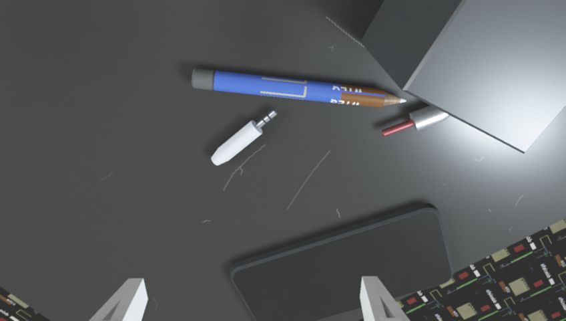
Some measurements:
(1) to get to the pen, which way does the gripper go and how far on each axis
Solution: Right: 1.5cm, then up: 2.8cm, then forward: 11.1cm
(2) Homework: given the wrist camera view, must the robot's hand move up or down to point directly at the block?
Solution: Up
(3) How far forward is the plug located at (241, 139), measured from the fingertips along where the gripper points?
Solution: ~11.2cm
(4) What's the lateral misalignment of the plug located at (241, 139) relative to the jaws?
Solution: Left: 1.3cm
(5) Give the lateral move that would center the gripper on the plug located at (418, 120).
Solution: Right: 8.4cm
